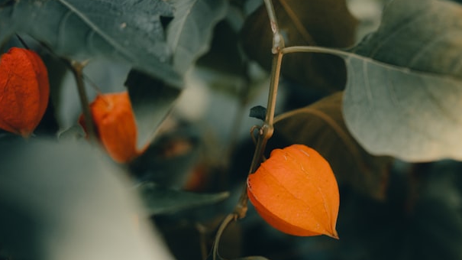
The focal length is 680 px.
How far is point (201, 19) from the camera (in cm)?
31.5
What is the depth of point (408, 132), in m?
0.30
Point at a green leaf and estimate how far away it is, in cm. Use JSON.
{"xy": [63, 217], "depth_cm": 21.9}
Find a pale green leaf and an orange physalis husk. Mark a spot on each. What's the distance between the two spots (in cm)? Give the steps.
Pale green leaf: pixel (432, 82), depth ≈ 30.6 cm
Orange physalis husk: pixel (296, 192), depth ≈ 29.1 cm
Offset across the image ≈ 7.8 cm
Depth offset = 30.6 - 29.1 = 1.5 cm
Straight-line distance = sqrt(offset across the image^2 + depth offset^2) = sqrt(7.8^2 + 1.5^2) = 7.9 cm
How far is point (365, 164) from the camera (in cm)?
38.2
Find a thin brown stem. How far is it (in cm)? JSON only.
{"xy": [84, 99], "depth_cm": 33.0}
